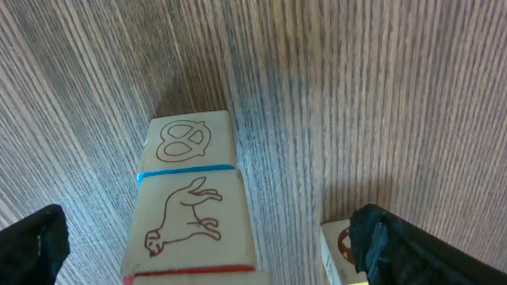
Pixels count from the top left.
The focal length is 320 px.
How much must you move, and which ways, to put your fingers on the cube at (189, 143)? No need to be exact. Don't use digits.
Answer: left by one centimetre; up by two centimetres; forward by two centimetres
